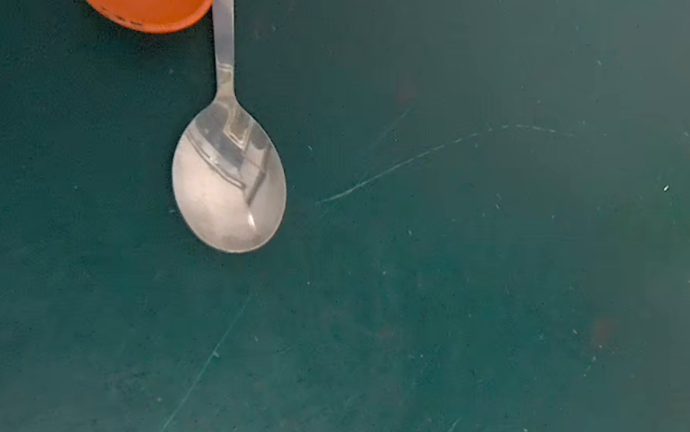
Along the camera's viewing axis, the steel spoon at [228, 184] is 18.8cm out.
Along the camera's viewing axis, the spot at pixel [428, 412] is 22.5cm out.
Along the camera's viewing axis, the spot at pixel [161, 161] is 20.2cm out.
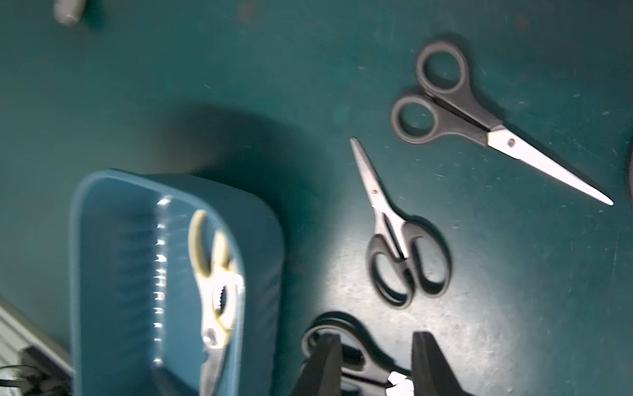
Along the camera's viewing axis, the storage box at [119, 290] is 31.4cm out.
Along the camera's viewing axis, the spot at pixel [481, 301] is 20.2cm out.
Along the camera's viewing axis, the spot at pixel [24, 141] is 41.7cm out.
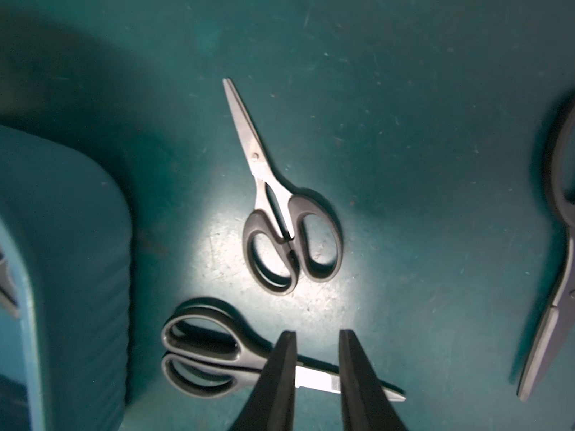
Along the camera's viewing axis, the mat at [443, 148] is 12.3cm out.
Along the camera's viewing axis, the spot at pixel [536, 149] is 11.6cm out.
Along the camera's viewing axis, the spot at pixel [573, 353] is 13.7cm out.
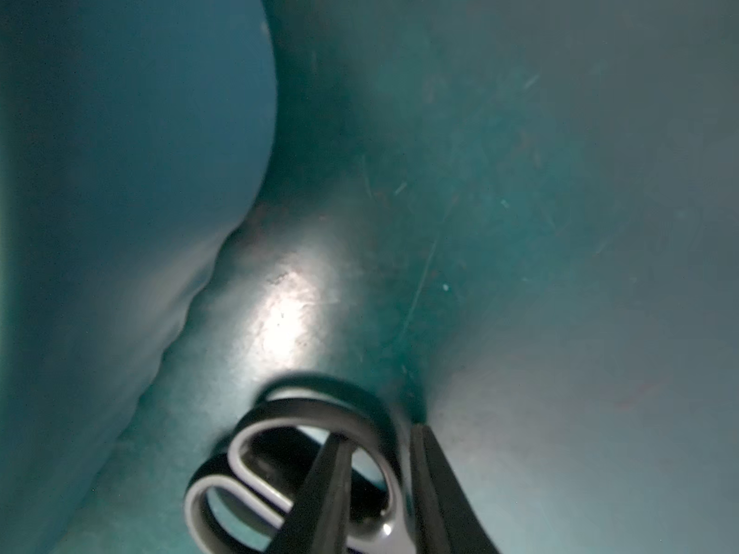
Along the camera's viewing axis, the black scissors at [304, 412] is 8.9cm out.
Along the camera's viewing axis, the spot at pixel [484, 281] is 8.5cm out.
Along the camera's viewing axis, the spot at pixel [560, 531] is 11.0cm out.
